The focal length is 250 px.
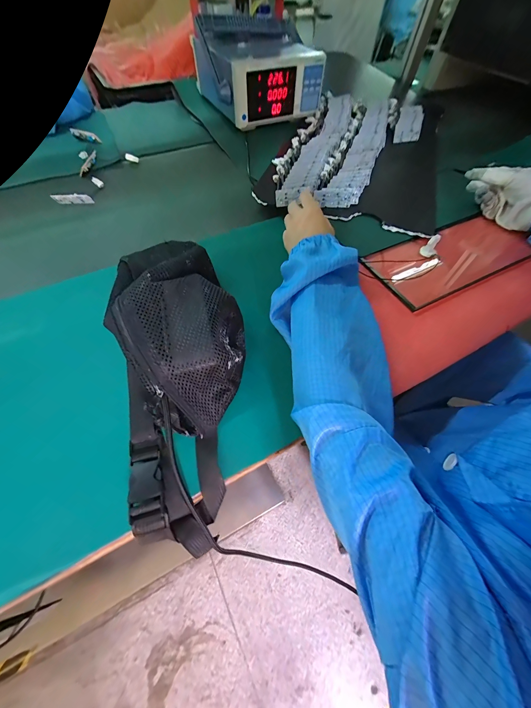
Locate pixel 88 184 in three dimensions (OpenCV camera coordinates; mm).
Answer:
(-357, -342, 502)

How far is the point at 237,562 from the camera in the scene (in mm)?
791

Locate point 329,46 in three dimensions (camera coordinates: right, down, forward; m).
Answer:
(0.391, -1.894, 1.530)

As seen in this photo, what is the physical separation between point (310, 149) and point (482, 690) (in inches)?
26.95

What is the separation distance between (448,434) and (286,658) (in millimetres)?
844

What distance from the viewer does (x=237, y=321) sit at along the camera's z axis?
0.30m

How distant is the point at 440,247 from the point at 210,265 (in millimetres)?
460

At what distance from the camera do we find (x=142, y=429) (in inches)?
10.51

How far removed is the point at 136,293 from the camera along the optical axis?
25.8 cm

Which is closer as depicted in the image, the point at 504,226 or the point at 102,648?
the point at 504,226

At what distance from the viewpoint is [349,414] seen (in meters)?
0.22

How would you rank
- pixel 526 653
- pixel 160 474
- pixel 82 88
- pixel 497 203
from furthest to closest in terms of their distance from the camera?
pixel 82 88 > pixel 497 203 > pixel 160 474 > pixel 526 653

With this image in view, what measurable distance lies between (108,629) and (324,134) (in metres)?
1.41

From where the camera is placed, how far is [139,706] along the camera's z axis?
2.125 ft

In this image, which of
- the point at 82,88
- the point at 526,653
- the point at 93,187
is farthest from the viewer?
the point at 82,88

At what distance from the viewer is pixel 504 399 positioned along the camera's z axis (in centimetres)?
36.9

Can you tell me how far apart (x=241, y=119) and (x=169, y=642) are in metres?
1.37

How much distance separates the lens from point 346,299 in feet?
1.00

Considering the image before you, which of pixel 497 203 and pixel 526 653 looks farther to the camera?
pixel 497 203

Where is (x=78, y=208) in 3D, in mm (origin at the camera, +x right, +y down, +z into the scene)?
(-355, -276, 471)

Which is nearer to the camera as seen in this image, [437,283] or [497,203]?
[497,203]

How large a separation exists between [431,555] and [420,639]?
3.9 cm

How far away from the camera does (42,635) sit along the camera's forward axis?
0.72 m
